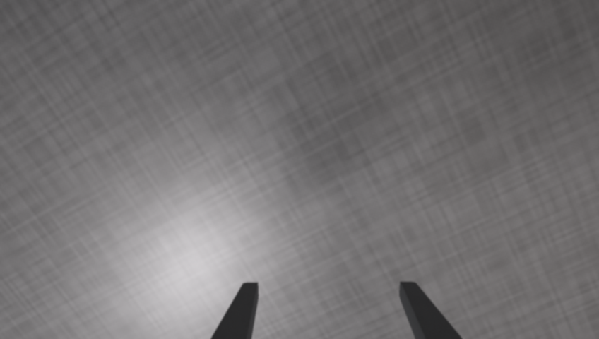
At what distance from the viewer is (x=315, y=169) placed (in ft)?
0.662

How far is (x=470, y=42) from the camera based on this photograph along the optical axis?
0.601 ft

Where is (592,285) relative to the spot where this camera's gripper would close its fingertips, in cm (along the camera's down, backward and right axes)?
(1.3, -5.1, 14.1)

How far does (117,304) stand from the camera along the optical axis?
0.227m

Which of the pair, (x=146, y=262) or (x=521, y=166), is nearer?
(x=521, y=166)

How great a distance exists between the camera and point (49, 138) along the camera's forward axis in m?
0.202

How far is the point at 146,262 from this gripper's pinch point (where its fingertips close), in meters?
0.109

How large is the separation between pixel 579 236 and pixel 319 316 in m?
0.139

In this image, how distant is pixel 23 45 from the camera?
0.622 feet

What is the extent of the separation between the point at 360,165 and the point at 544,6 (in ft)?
0.345

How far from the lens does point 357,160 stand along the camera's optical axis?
200mm

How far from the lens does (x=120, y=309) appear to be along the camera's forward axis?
0.746ft

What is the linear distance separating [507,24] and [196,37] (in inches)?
5.45

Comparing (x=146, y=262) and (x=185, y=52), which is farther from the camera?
(x=146, y=262)

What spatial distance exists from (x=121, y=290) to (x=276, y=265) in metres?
0.086

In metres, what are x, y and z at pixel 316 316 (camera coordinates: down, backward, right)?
(0.081, -0.225, 0.009)

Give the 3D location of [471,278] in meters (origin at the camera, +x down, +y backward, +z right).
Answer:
(0.057, -0.215, 0.090)

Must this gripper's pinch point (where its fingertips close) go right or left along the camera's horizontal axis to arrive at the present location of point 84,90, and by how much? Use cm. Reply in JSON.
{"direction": "left", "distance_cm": 11.3}

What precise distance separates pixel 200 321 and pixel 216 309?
1.2 centimetres

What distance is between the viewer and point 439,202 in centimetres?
20.4

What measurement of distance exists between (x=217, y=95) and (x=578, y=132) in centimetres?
17.0

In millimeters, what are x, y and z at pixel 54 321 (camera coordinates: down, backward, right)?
(86, -231, -138)

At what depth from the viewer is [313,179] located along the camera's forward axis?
0.666ft
